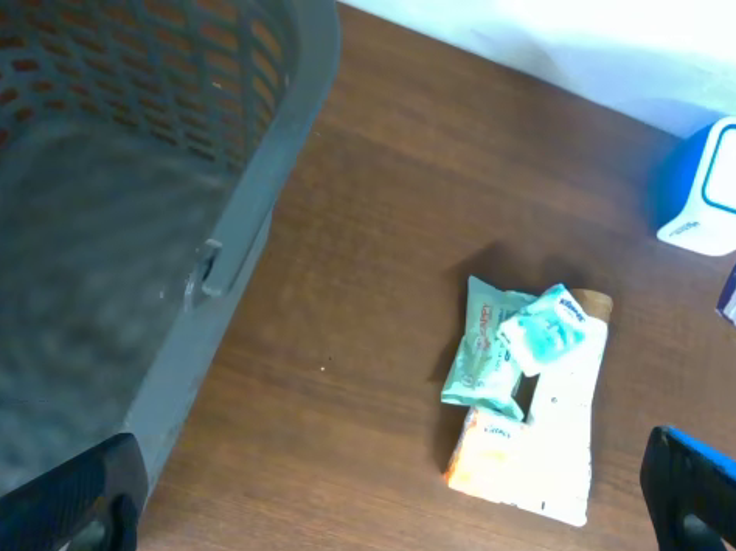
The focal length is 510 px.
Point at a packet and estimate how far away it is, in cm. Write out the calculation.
Position in the image: (483, 377)
Edge pixels: (481, 406), (509, 292)
Apparent span = sqrt((509 - 481)^2 + (406 - 292)^2) = 117 px
Actual span: about 11.3 cm
Depth = focal length * actual span / apparent span = 510 * 11.3 / 117 = 49.3 cm
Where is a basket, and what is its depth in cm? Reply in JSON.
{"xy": [107, 115], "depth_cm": 43.9}
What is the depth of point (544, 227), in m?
0.547
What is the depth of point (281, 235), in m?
0.493
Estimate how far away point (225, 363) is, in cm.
45.7
